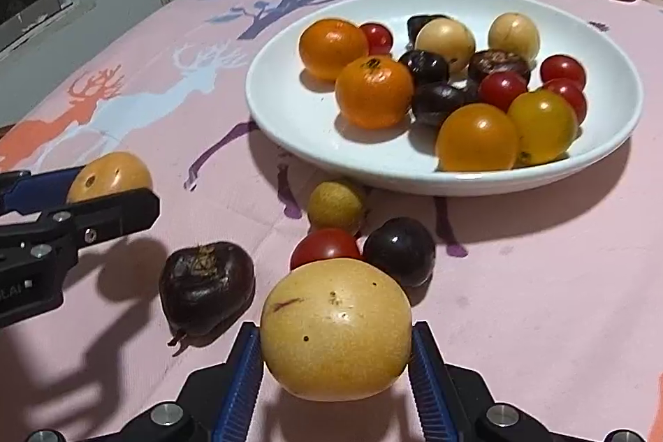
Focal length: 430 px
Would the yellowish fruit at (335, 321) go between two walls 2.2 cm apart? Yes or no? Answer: no
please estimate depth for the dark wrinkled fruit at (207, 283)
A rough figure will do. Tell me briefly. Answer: 17 cm or so.
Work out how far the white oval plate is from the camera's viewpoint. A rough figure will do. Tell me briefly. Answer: Roughly 27 cm from the viewpoint.
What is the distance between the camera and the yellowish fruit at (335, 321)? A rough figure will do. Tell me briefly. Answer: I'd estimate 10 cm.
